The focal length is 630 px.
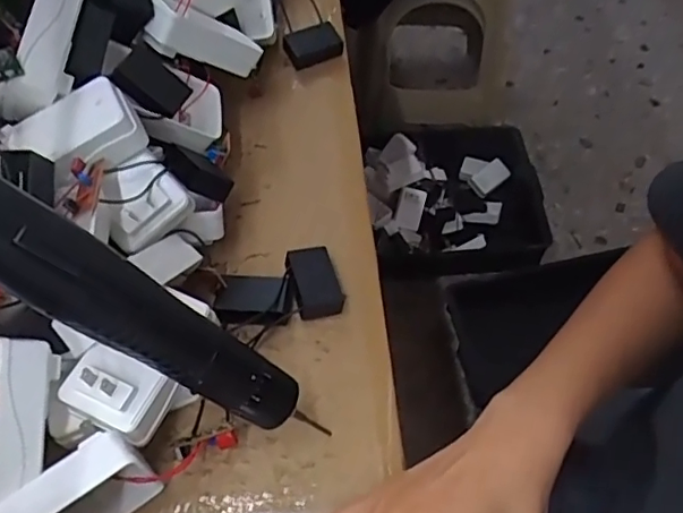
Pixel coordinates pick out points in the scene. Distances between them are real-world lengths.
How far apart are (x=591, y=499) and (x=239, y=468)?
258 millimetres

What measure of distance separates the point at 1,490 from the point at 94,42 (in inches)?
11.01

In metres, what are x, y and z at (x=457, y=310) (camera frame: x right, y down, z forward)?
(0.216, 0.102, 1.173)

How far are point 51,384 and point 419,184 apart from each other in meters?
1.006

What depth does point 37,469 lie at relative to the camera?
0.346 m

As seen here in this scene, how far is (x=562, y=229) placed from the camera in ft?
4.499

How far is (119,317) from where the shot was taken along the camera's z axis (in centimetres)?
30.0

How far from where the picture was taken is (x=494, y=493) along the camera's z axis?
0.315 m

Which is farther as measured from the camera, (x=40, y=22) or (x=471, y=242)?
(x=471, y=242)

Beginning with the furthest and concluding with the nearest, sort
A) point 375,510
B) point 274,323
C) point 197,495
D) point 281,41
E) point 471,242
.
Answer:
point 471,242
point 281,41
point 274,323
point 197,495
point 375,510

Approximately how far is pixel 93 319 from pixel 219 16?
33.7 centimetres

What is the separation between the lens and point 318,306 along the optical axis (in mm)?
429

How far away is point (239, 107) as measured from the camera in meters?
0.534

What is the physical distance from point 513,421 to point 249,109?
34.6 cm

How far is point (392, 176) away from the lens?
1281 millimetres

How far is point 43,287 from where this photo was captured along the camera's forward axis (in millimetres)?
282

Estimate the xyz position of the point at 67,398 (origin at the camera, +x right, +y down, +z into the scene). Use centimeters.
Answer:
(-15.2, 7.9, 35.6)

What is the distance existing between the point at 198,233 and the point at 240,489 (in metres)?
0.169

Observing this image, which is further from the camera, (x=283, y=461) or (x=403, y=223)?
(x=403, y=223)

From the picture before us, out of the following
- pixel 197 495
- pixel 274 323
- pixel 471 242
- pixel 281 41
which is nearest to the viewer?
pixel 197 495

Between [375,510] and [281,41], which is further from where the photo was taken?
[281,41]

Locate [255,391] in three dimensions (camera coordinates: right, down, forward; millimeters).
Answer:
(-46, 72, 340)

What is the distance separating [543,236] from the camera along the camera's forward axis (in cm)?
136.2
